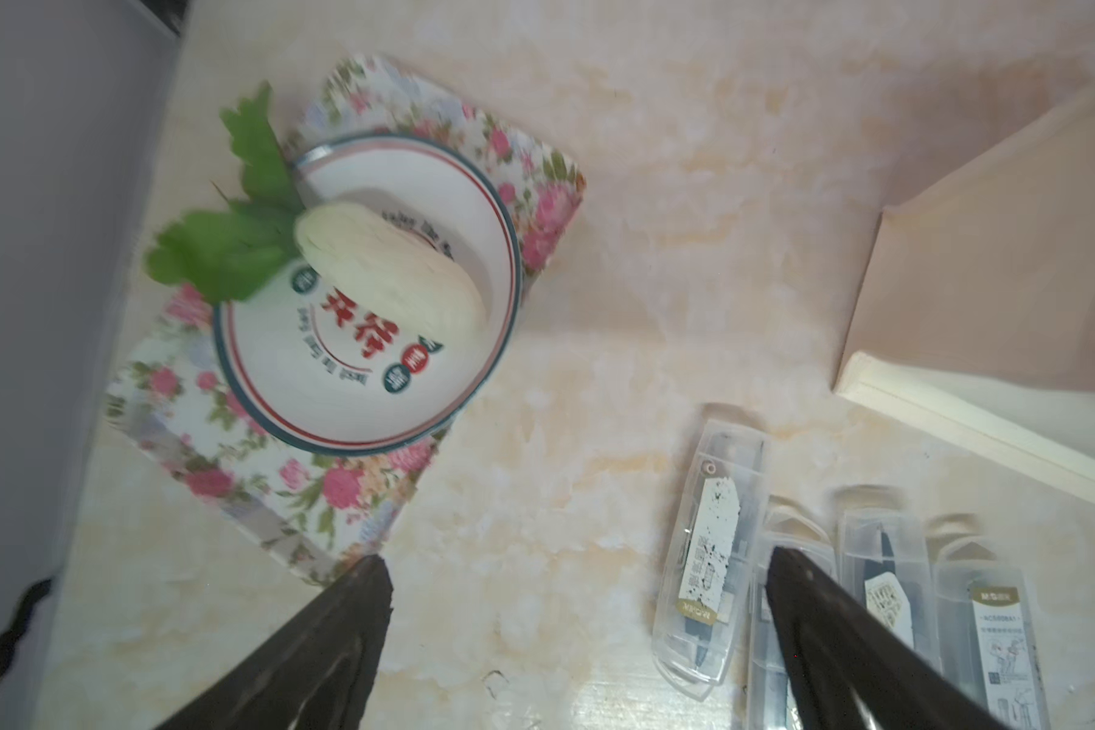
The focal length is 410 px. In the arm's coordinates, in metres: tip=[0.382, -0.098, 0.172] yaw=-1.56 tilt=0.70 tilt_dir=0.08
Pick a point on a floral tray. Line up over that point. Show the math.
Floral tray: pixel (339, 493)
Going straight down, the gripper lands at: (589, 500)
Error right in the image: about -0.159 m
Error up in the image: about 0.004 m
Image right, in the arm's axes = (cos(yaw), sin(yaw)) = (cos(-1.56), sin(-1.56)) = (0.011, -1.000)
Image up, in the arm's axes = (-sin(yaw), cos(yaw)) = (1.000, 0.011)
Move = error right * image right + error up * image up = -0.159 * (0.011, -1.000) + 0.004 * (1.000, 0.011) = (0.002, 0.159) m
Target = tip + move = (0.382, -0.098) + (0.002, 0.159) = (0.384, 0.061) m
Length of the move = sqrt(0.002^2 + 0.159^2) = 0.159 m
Lined up before the move (within 0.02 m)? 0.159 >= 0.02, so no
